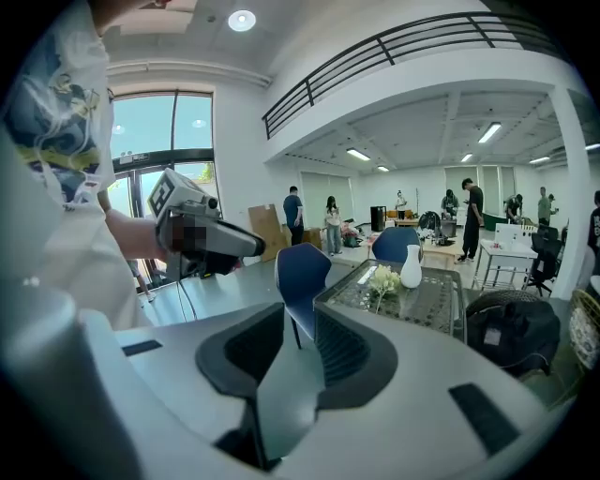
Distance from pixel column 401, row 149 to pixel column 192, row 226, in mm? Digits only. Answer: 5317
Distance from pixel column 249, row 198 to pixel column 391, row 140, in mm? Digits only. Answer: 3895
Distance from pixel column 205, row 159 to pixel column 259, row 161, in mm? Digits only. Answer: 1287
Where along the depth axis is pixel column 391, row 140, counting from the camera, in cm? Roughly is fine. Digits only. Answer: 288
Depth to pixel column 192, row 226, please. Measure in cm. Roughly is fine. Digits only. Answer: 16
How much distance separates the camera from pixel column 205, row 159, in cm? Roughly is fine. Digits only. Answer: 272
